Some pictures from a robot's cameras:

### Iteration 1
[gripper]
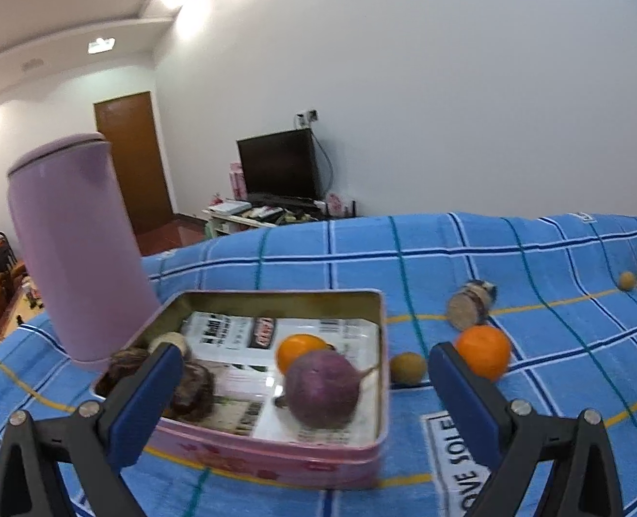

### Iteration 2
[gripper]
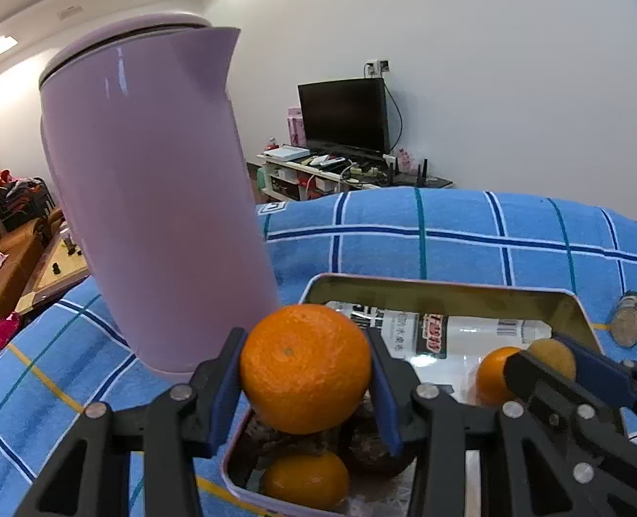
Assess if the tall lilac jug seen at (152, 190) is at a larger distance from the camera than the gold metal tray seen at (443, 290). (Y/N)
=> N
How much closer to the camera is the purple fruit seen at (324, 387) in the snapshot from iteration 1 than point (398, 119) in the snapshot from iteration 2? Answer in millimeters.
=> 1369mm
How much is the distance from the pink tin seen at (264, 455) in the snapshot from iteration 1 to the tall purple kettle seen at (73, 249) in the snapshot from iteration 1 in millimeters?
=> around 233mm
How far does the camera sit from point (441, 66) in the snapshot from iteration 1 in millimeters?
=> around 1056mm
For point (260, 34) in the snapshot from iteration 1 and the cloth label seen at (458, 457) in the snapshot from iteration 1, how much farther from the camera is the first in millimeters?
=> around 1557mm
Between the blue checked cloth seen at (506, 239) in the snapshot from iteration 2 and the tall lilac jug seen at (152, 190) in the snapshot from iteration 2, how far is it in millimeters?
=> around 274mm
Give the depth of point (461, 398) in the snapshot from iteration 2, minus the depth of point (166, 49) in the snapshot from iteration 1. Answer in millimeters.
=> -2600mm
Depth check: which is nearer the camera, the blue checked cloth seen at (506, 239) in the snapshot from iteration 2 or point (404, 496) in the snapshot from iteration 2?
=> point (404, 496) in the snapshot from iteration 2
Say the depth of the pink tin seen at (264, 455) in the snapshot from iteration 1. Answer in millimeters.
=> around 123mm
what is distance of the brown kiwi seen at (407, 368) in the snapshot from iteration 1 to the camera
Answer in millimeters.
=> around 195mm
